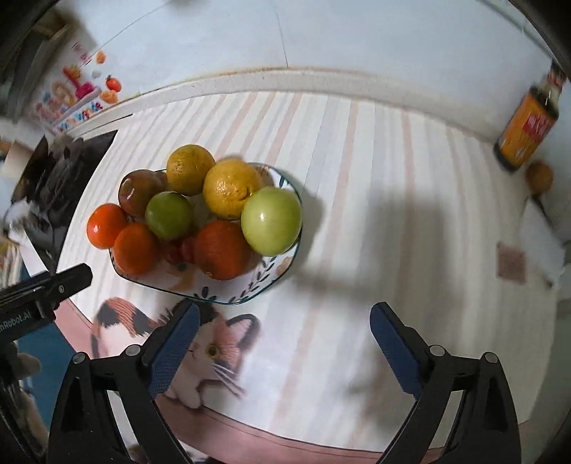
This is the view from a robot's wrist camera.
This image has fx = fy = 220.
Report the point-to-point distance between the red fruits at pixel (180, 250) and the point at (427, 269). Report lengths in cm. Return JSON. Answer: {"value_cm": 27.1}
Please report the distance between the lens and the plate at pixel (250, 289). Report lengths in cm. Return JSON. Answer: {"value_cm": 20.4}
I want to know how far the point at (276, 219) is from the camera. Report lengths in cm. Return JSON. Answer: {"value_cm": 17.6}
